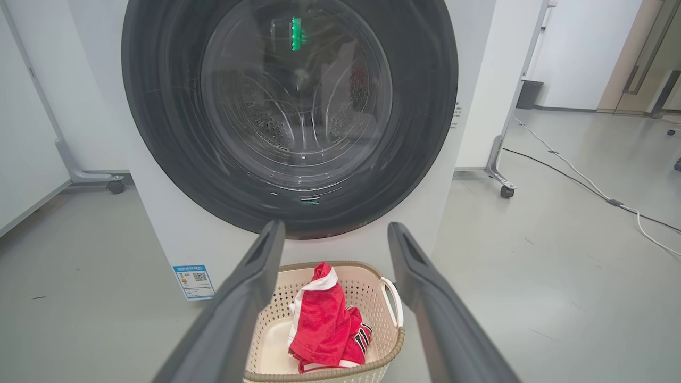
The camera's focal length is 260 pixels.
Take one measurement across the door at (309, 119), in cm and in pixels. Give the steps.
Real span ≈ 46.5 cm
Edges: (133, 119), (450, 119)
Span in pixels = 450 - 133 = 317 px
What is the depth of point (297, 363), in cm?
49.7
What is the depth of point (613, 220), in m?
1.014
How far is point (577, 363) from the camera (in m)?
0.525
